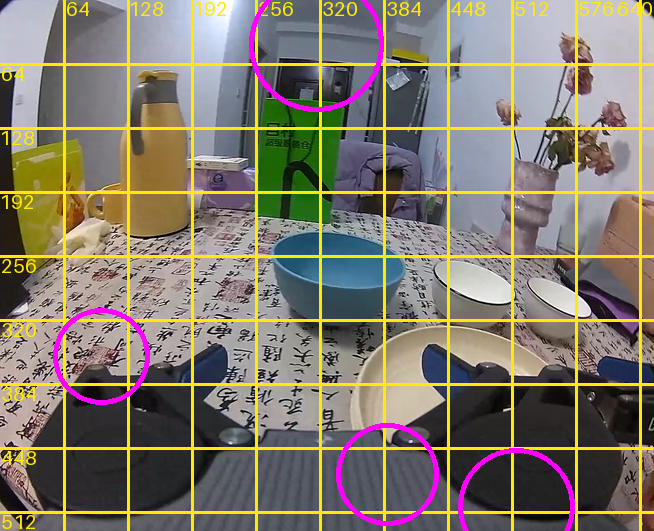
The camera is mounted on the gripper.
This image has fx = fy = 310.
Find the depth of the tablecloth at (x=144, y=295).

34.8 centimeters.

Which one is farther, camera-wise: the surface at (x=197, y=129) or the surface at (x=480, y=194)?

The surface at (x=197, y=129).

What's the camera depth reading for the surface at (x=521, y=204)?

63.0 centimeters.

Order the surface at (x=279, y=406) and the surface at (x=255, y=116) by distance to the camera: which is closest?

The surface at (x=279, y=406).

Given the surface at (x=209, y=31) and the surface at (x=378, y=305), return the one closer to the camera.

The surface at (x=378, y=305).

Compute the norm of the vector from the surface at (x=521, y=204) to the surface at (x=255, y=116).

421.8 centimeters.

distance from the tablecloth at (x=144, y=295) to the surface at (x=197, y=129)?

282.0 centimeters.

